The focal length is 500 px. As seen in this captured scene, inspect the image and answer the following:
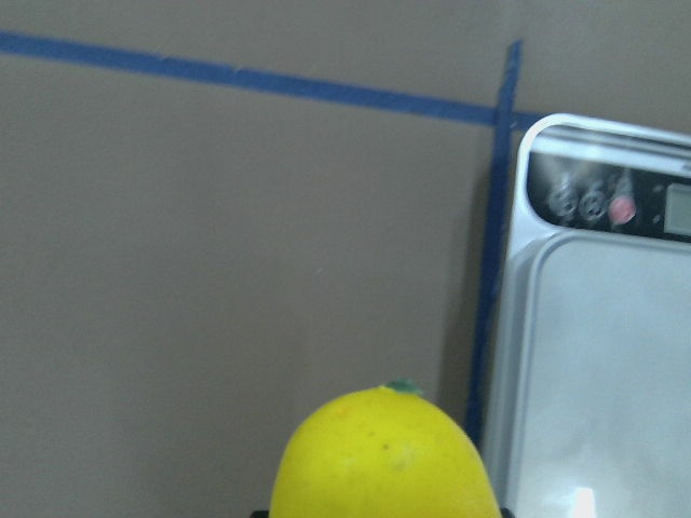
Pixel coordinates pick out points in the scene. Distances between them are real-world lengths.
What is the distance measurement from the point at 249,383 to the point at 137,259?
78mm

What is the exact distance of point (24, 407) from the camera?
0.223m

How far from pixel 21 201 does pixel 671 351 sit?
312 millimetres

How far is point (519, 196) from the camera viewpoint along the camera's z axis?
24.8cm

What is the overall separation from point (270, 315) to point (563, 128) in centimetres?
17.2

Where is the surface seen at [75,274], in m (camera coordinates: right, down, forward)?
(-0.123, 0.006, 0.228)

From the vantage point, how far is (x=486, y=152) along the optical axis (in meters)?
0.256

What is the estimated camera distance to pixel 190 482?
0.229 metres

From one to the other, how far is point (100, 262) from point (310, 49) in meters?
0.143

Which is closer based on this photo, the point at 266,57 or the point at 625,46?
the point at 266,57

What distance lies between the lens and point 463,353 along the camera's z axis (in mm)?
250

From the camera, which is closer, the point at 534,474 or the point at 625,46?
the point at 534,474

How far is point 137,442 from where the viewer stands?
22.7 centimetres

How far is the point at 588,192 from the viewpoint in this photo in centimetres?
25.1

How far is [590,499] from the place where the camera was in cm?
22.9

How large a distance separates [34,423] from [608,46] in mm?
339

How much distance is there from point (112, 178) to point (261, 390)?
12.0 cm

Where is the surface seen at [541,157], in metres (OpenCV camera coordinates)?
(0.098, -0.052, 0.249)

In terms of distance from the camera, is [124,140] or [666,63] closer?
[124,140]

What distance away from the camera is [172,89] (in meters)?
0.237

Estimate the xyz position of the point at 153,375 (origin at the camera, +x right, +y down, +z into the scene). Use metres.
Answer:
(-0.088, 0.052, 0.230)
